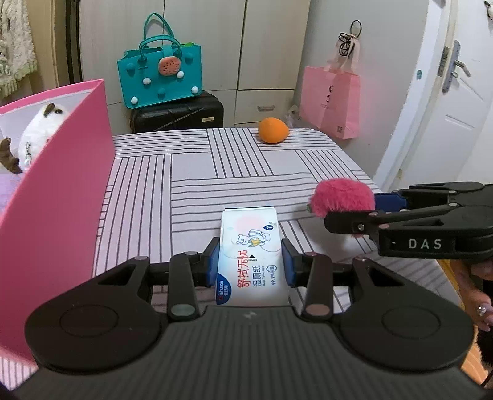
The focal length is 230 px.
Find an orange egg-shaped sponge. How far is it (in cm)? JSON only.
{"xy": [273, 130], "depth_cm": 33.8}
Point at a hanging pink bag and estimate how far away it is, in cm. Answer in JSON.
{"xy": [331, 102], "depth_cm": 85.3}
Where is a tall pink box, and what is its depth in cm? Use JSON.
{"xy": [55, 197], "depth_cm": 11.1}
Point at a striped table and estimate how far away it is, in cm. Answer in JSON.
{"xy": [191, 172], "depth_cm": 27.5}
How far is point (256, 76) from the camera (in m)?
1.03
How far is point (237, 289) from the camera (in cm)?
12.1
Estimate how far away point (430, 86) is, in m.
0.56
